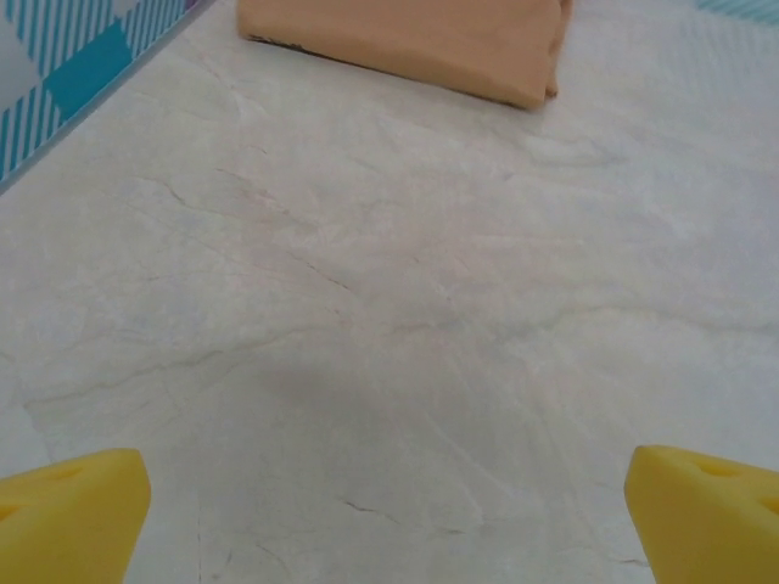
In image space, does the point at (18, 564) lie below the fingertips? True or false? True
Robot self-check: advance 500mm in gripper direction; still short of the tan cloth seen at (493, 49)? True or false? False
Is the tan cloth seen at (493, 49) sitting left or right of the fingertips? Right
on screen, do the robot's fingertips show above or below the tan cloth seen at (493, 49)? Below
